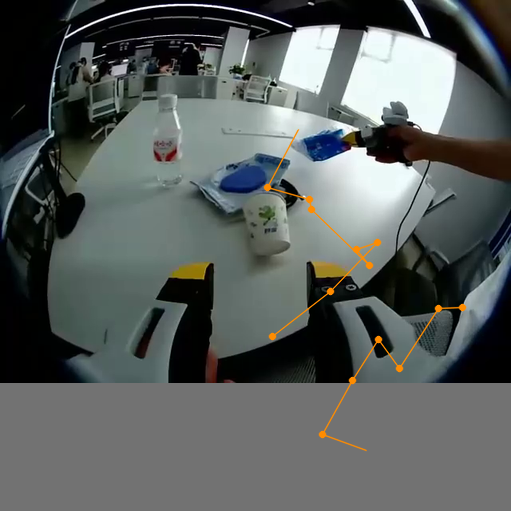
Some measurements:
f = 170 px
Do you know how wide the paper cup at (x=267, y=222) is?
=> 0.057 m
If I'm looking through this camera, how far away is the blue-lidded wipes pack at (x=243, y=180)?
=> 0.338 m
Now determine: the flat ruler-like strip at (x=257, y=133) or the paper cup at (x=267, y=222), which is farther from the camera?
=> The flat ruler-like strip
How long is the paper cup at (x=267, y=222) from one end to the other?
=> 0.092 m
